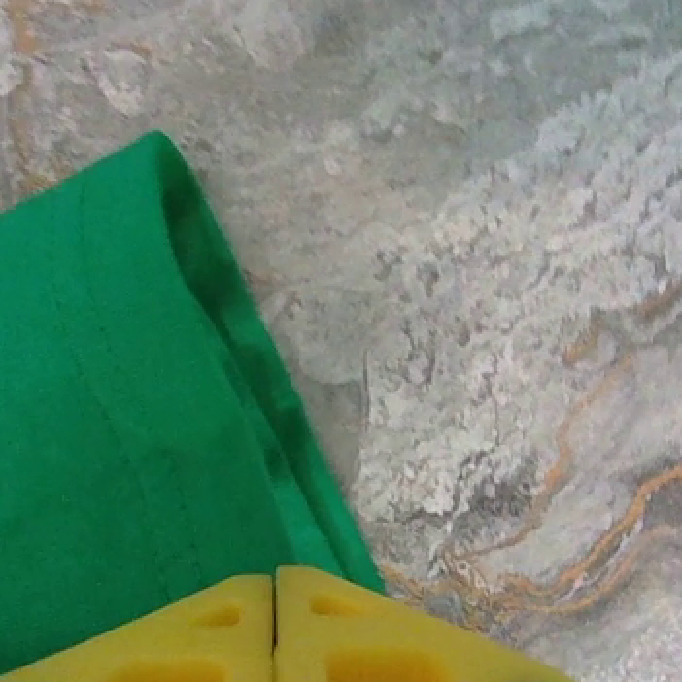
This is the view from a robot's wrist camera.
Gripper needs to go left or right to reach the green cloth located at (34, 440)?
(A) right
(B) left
(B) left
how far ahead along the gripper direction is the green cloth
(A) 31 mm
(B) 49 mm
(B) 49 mm
